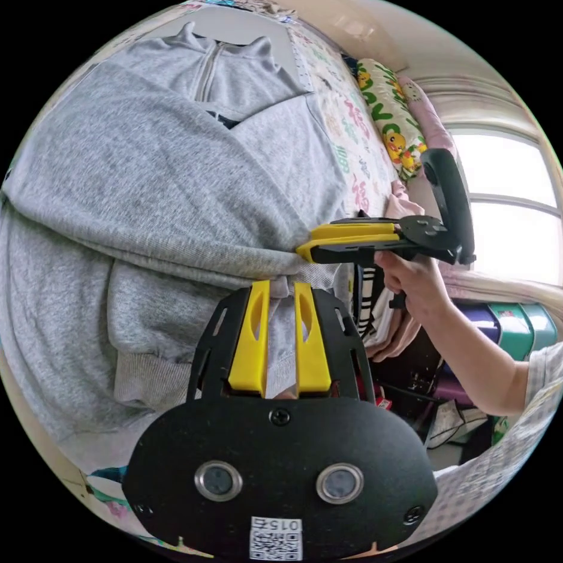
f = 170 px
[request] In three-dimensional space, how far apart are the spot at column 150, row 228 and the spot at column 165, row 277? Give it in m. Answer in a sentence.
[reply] The spot at column 150, row 228 and the spot at column 165, row 277 sit about 0.051 m from each other.
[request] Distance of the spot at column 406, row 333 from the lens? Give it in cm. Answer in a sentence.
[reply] In this image, the depth of the spot at column 406, row 333 is roughly 40.5 cm.
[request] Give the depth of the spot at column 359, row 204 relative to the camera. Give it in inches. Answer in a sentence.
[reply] From the viewpoint of this photo, the spot at column 359, row 204 is 17.7 in away.
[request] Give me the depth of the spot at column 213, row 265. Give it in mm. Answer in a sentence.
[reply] Looking through the camera, the spot at column 213, row 265 is about 157 mm away.
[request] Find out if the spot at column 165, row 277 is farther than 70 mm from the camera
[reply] yes
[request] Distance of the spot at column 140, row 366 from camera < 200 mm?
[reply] yes
